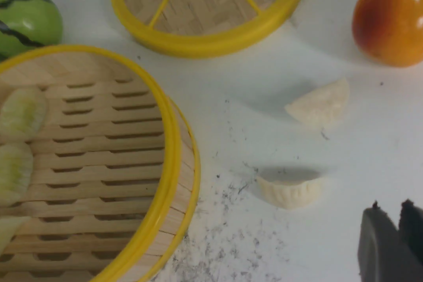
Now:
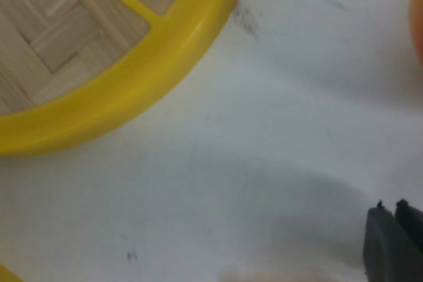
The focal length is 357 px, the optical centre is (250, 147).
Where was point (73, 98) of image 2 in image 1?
[222, 34]
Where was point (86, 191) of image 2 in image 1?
[212, 75]
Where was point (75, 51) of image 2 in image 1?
[227, 17]
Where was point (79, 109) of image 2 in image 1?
[223, 38]
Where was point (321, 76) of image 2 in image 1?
[319, 45]
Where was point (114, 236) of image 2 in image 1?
[222, 93]
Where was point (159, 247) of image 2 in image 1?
[240, 99]
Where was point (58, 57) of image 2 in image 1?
[219, 18]
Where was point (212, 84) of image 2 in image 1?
[275, 42]
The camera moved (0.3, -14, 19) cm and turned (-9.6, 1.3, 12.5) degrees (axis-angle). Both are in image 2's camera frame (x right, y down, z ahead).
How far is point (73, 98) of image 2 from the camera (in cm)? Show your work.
Match in image 1: (222, 34)
Lens distortion: small
With the camera's turn undone = (222, 34) rotated by (9.6, -1.3, -12.5) degrees = (179, -26)
Disparity in y = -26 - 98 = -124 px
Pixels from centre = -26 - 147 = -173 px
Depth = (focal length * move down - pixels from centre * move ahead) / disparity = (357 * (-14) - (-173) * 19) / (-124) = (-4998 - (-3287)) / (-124) = -1711 / (-124) = 13.8 cm
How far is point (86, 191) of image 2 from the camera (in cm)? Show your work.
Match in image 1: (212, 75)
Lens distortion: small
With the camera's turn undone = (212, 75) rotated by (9.6, -1.3, -12.5) degrees = (180, 22)
Disparity in y = 22 - 191 = -169 px
Pixels from centre = 22 - 147 = -125 px
Depth = (focal length * move down - pixels from centre * move ahead) / disparity = (357 * (-14) - (-125) * 19) / (-169) = (-4998 - (-2375)) / (-169) = -2623 / (-169) = 15.5 cm
